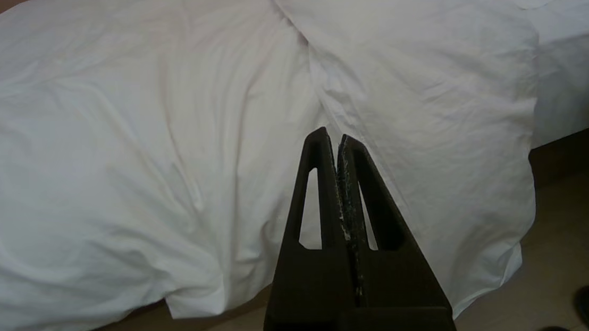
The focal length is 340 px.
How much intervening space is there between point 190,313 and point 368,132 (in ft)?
1.235

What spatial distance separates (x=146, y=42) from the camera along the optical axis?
742 millimetres

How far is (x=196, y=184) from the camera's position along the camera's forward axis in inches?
19.75

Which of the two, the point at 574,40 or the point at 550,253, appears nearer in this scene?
the point at 574,40

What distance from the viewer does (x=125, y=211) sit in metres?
0.493

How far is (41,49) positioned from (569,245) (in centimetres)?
149.7

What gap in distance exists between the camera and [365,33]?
0.495m

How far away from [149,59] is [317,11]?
0.326 meters

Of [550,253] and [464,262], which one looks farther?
[550,253]

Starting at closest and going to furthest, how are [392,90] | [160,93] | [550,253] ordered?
[392,90], [160,93], [550,253]

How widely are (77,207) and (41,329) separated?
0.200m

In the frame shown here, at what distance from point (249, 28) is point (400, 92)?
320 mm

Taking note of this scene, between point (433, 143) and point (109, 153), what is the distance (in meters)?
0.471

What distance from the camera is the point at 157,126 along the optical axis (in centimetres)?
53.4

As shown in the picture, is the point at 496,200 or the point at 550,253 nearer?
the point at 496,200

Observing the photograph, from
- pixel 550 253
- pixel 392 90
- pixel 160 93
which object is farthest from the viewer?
pixel 550 253

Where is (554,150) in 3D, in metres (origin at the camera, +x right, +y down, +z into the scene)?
(0.684, -0.040, 0.869)

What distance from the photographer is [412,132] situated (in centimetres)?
48.1

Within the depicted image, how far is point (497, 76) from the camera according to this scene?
49.7 centimetres

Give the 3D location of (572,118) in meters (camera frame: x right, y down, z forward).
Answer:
(0.513, -0.086, 0.607)

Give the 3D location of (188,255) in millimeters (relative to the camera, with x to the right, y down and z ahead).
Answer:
(-155, 132, 514)

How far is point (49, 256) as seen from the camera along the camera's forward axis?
484 millimetres

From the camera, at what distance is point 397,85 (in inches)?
18.94
